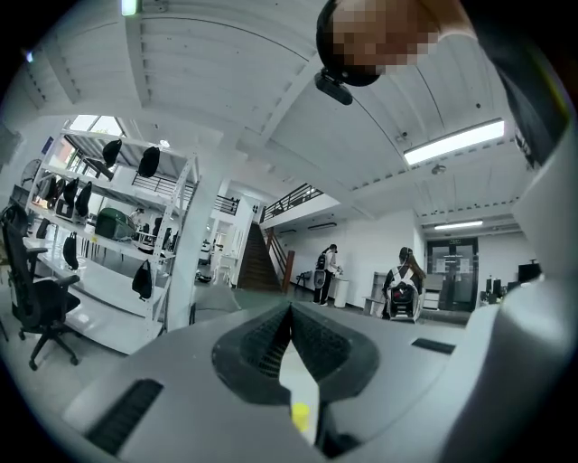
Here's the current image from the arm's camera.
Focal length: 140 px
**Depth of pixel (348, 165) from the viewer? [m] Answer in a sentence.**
That's 2.00 meters.

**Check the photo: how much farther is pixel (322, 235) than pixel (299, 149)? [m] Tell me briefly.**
Something like 2.69 meters.

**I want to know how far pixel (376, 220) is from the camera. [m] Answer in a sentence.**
It's about 3.20 meters away.

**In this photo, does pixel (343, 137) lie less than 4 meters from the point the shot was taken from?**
Yes

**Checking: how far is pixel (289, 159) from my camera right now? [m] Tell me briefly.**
1.96 meters from the camera.

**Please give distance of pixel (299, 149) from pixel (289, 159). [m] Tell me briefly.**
0.22 meters

